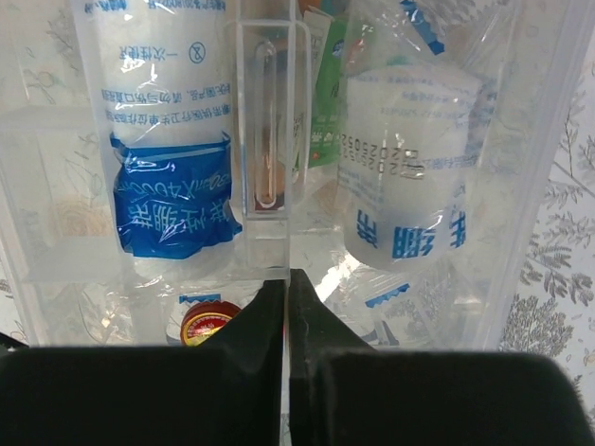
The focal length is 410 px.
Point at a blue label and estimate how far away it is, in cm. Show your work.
Pixel: (170, 172)
Edge pixels: (114, 199), (230, 193)
Apparent span = sqrt((230 - 114)**2 + (199 - 193)**2) = 116 px
True span ~ 3.2 cm
Depth = focal length * true span / apparent span = 410 * 3.2 / 116 = 11.3 cm
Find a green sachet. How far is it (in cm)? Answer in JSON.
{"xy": [323, 105], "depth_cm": 22.3}
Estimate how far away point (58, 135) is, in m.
0.228
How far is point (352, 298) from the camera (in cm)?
29.3
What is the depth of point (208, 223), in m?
0.116
